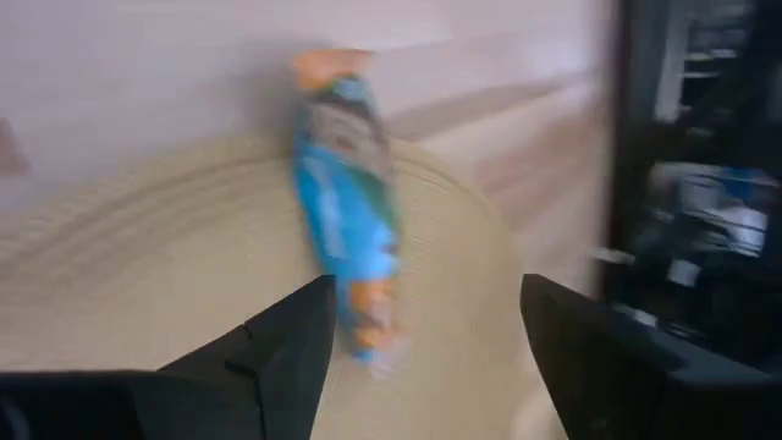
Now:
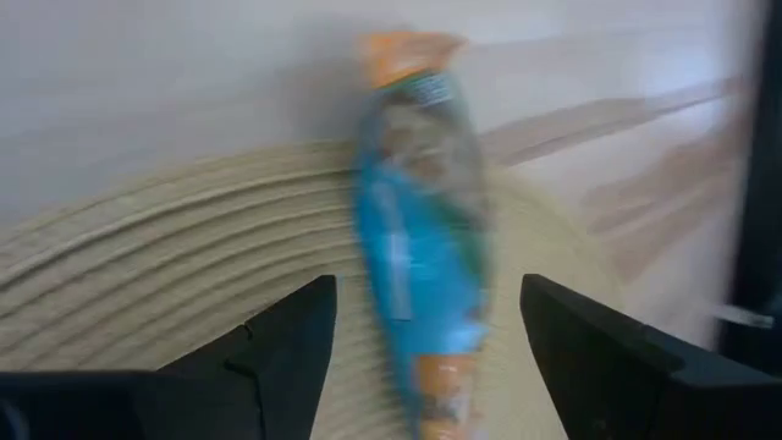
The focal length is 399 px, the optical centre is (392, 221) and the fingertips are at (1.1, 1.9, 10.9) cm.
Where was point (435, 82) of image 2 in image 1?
[350, 86]
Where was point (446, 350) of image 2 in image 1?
[371, 276]
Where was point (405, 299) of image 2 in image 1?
[340, 242]
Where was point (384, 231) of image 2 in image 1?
[320, 196]
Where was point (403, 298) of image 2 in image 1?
[339, 243]
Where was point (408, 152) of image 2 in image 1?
[333, 137]
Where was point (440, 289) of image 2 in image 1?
[364, 233]
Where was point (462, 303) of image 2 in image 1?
[380, 243]
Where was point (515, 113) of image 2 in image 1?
[415, 101]
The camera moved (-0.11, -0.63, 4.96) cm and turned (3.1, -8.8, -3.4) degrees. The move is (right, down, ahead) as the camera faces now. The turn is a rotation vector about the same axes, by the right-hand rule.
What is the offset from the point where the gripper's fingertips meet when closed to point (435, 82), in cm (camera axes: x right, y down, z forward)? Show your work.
Match in image 1: (350, 86)
Lens distortion: small
With the camera's turn undone = (350, 86) rotated by (-3.1, 8.8, 3.4) degrees = (419, 110)
Disparity in y = 110 − 82 = 28 px
Pixels from centre = 110 − 221 = -111 px
Depth = (focal length × move down − pixels from centre × move ahead) / disparity = (399 × (-0.63) − (-111) × 4.96) / 28 = (-251.37 − (-550.56)) / 28 = 299.19 / 28 = 10.7 cm
Right of the camera = (x − centre x) × depth / focal length = (435 − 392) × 10.7 / 399 = 1.2 cm
Down from the camera = (y − centre y) × depth / focal length = (82 − 221) × 10.7 / 399 = -3.7 cm
From the fingertips = (right, down, depth) − fingertips = (1.2, -3.7, 10.7) − (1.1, 1.9, 10.9) = (0.1, -5.6, -0.2) cm
Between the fingers? no
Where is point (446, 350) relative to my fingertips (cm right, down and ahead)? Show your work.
Match in image 1: (371, 276)
Lens distortion: small
With the camera's turn undone = (371, 276) rotated by (-3.1, 8.8, 3.4) degrees = (429, 299)
Disparity in y = 299 − 350 = -51 px
Pixels from centre = 299 − 221 = 78 px
Depth = (focal length × move down − pixels from centre × move ahead) / disparity = (399 × (-0.63) − 78 × 4.96) / (-51) = (-251.37 − 386.88) / (-51) = -638.25 / (-51) = 12.5 cm
Right of the camera = (x − centre x) × depth / focal length = (446 − 392) × 12.5 / 399 = 1.7 cm
Down from the camera = (y − centre y) × depth / focal length = (350 − 221) × 12.5 / 399 = 4.0 cm
From the fingertips = (right, down, depth) − fingertips = (1.7, 4.0, 12.5) − (1.1, 1.9, 10.9) = (0.6, 2.1, 1.6) cm
Between the fingers? no
